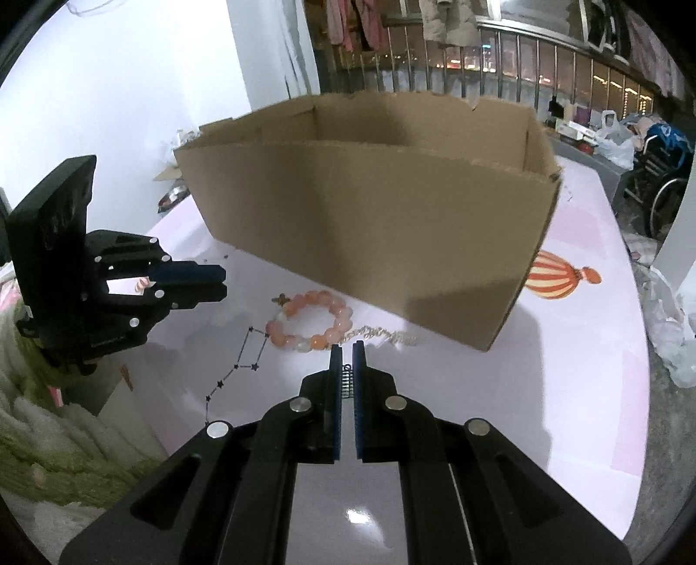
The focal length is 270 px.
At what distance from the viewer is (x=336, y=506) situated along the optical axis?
102 millimetres

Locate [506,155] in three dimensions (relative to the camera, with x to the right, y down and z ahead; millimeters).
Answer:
(174, -143, 223)

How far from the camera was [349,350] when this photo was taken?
164mm

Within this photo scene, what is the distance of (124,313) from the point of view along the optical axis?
12.4 cm

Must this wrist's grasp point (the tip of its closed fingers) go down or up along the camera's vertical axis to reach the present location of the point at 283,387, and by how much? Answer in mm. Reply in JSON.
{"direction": "down", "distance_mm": 24}

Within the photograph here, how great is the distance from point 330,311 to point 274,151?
4.40 inches

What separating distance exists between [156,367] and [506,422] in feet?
0.826

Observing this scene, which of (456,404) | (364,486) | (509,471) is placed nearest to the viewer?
(509,471)

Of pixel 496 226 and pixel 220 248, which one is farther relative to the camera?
pixel 220 248

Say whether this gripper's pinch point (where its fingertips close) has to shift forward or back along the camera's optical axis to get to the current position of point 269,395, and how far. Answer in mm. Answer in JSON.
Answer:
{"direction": "forward", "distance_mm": 21}

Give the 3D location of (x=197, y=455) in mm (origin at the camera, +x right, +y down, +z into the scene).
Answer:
(-39, 45, 53)

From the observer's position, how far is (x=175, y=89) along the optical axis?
0.985m

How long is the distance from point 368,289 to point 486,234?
92 millimetres

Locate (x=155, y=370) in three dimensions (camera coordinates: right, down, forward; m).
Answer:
(-0.155, 0.067, 0.171)

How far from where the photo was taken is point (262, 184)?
154mm

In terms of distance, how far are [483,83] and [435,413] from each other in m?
2.318

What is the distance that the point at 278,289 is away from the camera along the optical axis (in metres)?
0.209

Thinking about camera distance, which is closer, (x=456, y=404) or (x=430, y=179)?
(x=430, y=179)

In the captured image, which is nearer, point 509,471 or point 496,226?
point 509,471

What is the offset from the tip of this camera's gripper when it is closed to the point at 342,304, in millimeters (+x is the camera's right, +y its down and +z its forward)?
(-3, -25, 60)

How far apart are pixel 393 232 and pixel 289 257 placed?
0.337 feet

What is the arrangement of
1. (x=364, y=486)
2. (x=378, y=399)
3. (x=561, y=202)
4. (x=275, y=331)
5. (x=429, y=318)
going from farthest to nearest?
(x=561, y=202) > (x=275, y=331) > (x=429, y=318) > (x=364, y=486) > (x=378, y=399)

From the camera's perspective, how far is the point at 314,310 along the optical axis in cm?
19.0

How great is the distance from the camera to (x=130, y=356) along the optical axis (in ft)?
0.601

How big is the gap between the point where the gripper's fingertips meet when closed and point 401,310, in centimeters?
5.7

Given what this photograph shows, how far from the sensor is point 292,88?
3.698 feet

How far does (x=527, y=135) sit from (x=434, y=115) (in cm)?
10.7
